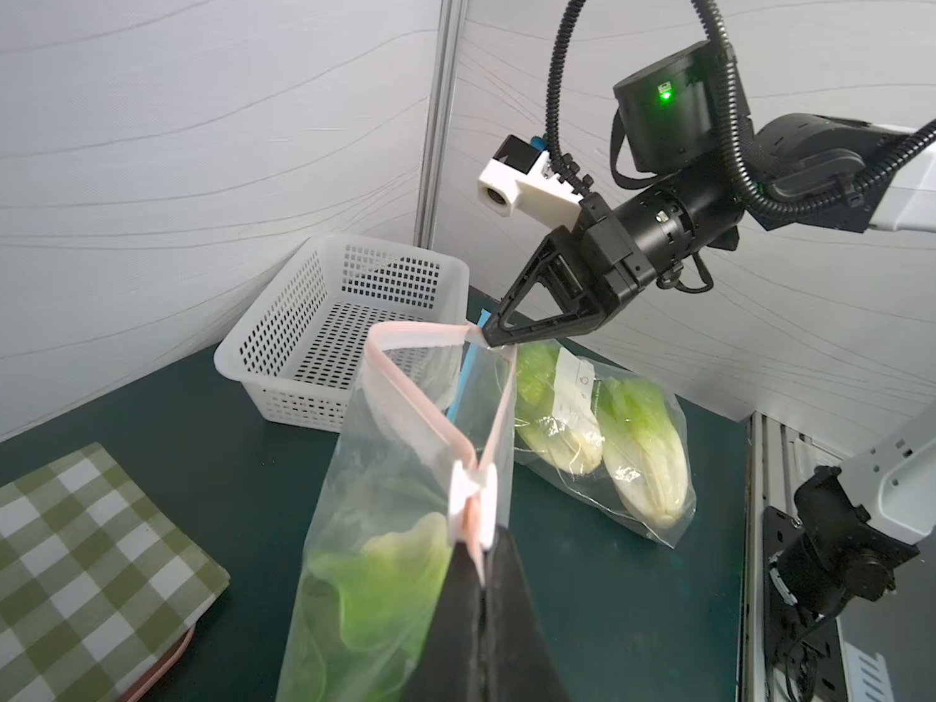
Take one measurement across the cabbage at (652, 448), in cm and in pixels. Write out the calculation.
Real size ≈ 9.7 cm
Opposite edges: (605, 464), (681, 439)
Size in the image = √((681 − 605)² + (464 − 439)²) = 80 px
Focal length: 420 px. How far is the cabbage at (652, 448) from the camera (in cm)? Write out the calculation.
Distance from the camera = focal length × real size / size in the image = 420 × 9.7 / 80 = 50.9 cm
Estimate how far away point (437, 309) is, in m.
0.763
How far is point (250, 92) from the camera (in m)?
0.517
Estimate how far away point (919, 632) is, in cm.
47.0
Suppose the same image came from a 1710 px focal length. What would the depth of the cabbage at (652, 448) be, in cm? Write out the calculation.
Distance from the camera = focal length × real size / size in the image = 1710 × 9.7 / 80 = 207.3 cm
